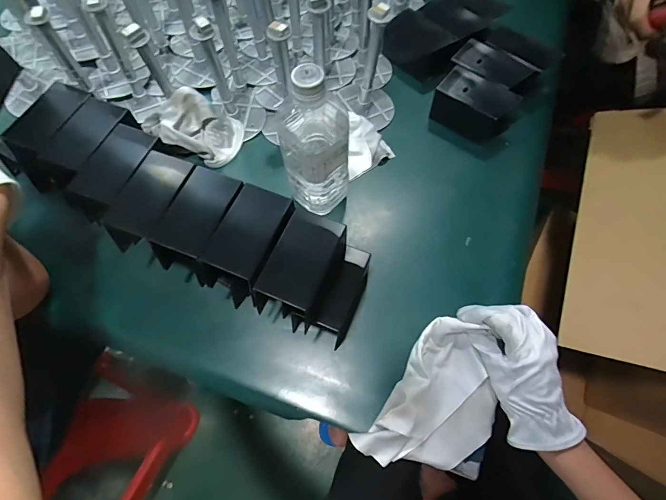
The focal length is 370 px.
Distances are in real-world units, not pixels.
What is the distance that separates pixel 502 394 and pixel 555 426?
5.6cm

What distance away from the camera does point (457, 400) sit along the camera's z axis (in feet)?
1.31

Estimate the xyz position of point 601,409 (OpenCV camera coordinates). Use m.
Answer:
(0.530, 0.315, 0.734)

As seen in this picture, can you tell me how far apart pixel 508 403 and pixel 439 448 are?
0.278 feet

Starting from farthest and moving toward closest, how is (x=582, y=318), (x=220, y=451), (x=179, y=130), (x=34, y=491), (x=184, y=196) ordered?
(x=220, y=451) > (x=582, y=318) > (x=179, y=130) > (x=184, y=196) > (x=34, y=491)

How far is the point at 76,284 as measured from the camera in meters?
0.46

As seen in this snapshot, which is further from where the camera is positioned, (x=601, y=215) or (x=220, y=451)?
(x=220, y=451)

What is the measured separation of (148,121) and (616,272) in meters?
0.92

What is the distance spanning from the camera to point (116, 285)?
0.46 metres

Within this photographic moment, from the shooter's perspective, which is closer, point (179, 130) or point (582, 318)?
point (179, 130)

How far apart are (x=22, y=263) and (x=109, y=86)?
0.31 m

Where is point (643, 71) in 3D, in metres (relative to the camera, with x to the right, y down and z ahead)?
(0.627, -0.360, 0.750)

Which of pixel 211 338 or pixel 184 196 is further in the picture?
pixel 211 338

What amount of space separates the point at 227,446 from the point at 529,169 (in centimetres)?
99.4

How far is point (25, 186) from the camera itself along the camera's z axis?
507 mm

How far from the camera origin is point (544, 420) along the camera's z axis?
1.218 ft

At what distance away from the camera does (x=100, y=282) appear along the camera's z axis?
0.46m

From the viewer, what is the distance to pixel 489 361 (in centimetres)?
39.4

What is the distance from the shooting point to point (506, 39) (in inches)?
21.92

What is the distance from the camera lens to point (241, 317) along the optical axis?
44.6cm

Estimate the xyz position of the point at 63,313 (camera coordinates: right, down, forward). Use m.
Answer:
(-0.330, 0.077, 0.455)

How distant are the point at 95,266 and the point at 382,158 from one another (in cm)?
39.8

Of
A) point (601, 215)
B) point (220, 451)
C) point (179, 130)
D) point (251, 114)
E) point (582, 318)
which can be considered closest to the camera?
point (179, 130)
